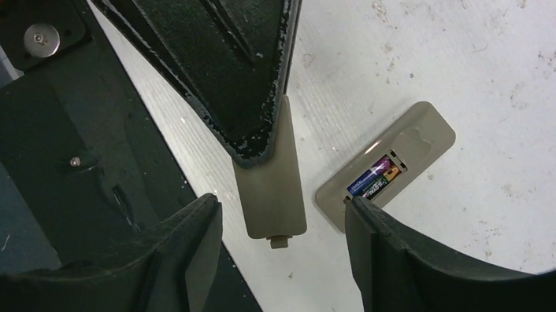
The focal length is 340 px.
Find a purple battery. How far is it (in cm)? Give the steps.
Location: (381, 166)
Edges: (351, 193), (389, 158)
Span in pixels = √((389 − 351)² + (193 − 158)²) = 52 px
Physical span ≈ 4.4 cm
Distance from the camera = focal length × physical span ÷ span in pixels = 340 × 4.4 ÷ 52 = 28.8 cm
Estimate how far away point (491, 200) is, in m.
0.315
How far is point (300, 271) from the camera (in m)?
0.310
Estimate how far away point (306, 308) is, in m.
0.311
